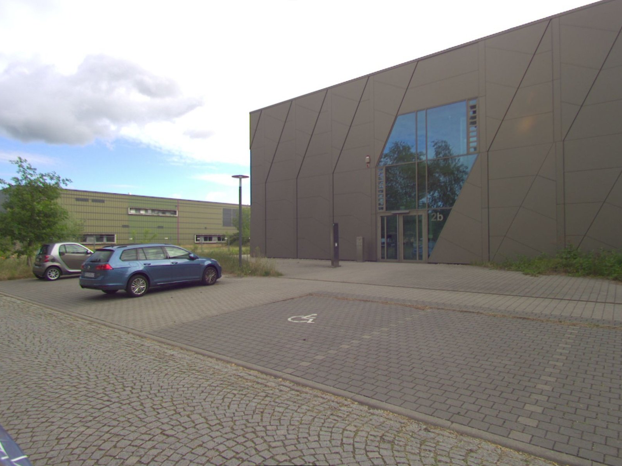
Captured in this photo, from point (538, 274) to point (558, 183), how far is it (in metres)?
4.72

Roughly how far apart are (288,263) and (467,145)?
10536 millimetres

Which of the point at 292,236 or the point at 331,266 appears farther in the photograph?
the point at 292,236

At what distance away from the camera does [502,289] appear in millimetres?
10557

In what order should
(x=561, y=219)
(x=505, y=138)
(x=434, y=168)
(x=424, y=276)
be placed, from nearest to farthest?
(x=424, y=276), (x=561, y=219), (x=505, y=138), (x=434, y=168)

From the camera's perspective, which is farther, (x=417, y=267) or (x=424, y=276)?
(x=417, y=267)

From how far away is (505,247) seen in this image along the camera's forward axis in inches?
662

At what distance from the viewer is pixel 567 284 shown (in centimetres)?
1104

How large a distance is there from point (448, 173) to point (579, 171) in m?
27.6

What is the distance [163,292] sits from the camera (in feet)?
38.1

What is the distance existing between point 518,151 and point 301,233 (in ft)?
40.3

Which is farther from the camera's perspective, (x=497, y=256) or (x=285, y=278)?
(x=497, y=256)

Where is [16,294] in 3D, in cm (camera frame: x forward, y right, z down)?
(1206, -944, 192)

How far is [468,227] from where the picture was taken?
58.3 feet

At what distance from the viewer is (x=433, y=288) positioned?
1114cm

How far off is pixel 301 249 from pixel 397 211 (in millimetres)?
6631

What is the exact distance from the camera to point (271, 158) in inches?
1003

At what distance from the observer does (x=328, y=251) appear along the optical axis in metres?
22.5

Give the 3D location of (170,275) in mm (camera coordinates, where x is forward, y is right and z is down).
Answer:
(11698, -4292, 1266)

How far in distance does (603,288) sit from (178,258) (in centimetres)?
1175

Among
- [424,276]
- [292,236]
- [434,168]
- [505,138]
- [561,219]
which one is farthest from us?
[434,168]

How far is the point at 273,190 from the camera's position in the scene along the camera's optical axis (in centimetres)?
2528

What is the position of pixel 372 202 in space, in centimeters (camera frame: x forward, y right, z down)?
(2075, 327, -155)
